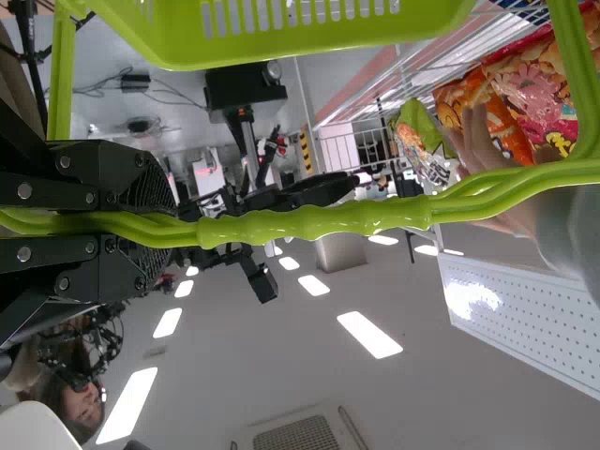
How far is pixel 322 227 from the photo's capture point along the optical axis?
157 mm

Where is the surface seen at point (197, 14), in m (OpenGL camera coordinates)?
(-0.086, 0.174, -0.307)

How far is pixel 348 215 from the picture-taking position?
15.5 centimetres

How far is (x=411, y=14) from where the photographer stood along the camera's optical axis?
29.9cm

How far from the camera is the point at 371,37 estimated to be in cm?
30.7

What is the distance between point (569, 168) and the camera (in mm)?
146

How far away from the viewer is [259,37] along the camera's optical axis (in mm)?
315

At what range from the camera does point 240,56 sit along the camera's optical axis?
0.317 meters

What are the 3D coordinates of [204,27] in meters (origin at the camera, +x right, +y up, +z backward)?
(-0.080, 0.165, -0.311)

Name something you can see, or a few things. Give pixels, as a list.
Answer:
- perforated panel (525,322)

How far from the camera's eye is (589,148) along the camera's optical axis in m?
0.151
